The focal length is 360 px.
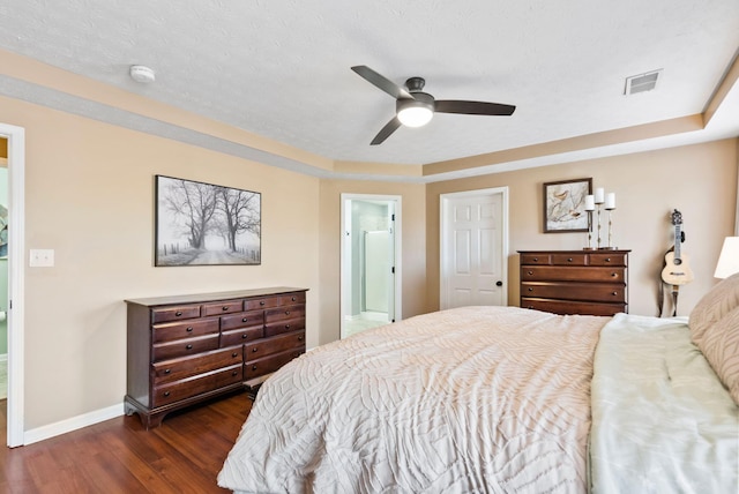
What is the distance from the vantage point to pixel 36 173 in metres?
2.39

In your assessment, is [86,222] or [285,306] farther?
[285,306]

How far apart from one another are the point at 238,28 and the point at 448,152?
2713mm

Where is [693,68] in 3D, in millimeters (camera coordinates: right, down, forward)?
(2040, -1123, 2268)

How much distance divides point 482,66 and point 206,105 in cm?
206

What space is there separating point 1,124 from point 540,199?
469 centimetres

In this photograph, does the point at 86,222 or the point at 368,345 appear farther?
the point at 86,222

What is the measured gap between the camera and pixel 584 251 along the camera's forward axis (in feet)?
11.3

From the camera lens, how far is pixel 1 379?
11.2 feet

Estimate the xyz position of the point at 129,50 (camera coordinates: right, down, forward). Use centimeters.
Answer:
(-138, -114, 208)

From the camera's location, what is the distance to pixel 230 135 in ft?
10.6

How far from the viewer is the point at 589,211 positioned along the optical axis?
12.4 ft

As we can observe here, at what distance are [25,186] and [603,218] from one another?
193 inches

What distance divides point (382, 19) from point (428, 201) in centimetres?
333

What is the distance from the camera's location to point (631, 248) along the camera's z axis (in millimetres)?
3607

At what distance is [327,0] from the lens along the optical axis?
1.70 m

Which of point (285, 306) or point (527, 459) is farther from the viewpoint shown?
point (285, 306)

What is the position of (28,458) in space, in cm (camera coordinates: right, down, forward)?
(-204, 127, 215)

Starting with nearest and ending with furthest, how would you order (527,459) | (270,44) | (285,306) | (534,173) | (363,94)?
(527,459) < (270,44) < (363,94) < (285,306) < (534,173)

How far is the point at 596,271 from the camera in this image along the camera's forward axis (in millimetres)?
3355

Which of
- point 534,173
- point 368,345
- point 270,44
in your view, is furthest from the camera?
point 534,173

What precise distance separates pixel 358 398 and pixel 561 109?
2.80m

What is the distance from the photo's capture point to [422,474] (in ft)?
3.37
